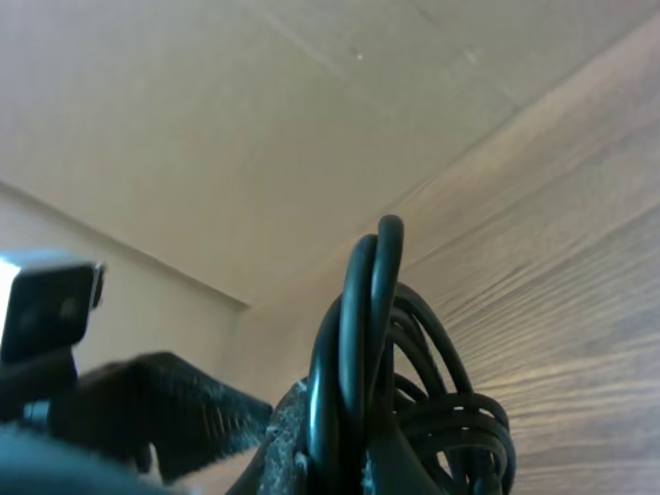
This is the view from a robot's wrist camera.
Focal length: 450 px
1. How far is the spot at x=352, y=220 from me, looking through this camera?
848 millimeters
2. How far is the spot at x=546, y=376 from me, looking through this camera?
392 millimeters
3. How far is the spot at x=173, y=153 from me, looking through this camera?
810 millimeters
